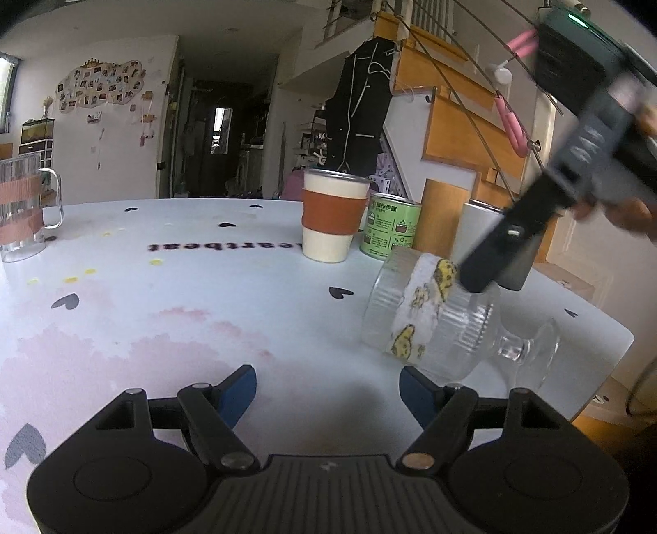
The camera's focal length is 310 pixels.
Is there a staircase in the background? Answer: Yes, a staircase with wooden steps is in the background.
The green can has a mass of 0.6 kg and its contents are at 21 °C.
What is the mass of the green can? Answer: The green can has a mass of 0.6 kg.
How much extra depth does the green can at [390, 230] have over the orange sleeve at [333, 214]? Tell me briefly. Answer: 5.5 centimeters more distance.
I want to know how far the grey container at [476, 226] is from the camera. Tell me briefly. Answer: Roughly 30.5 centimeters.
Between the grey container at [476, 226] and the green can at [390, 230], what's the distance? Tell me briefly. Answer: Roughly 10.4 centimeters in a straight line.
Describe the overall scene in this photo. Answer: A white table with scattered dark heart shapes and pinkish patches holds glass mugs, a paper-style cup, a can and some cylindrical containers. Dark gripper jaws are at the bottom edge, and a hand with another dark device is at the right. Behind the table are a staircase, a hallway and a wall with a photo display.
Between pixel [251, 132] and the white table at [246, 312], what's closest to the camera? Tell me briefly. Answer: Looks like the white table at [246, 312].
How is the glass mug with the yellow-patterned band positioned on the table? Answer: Lying on its side
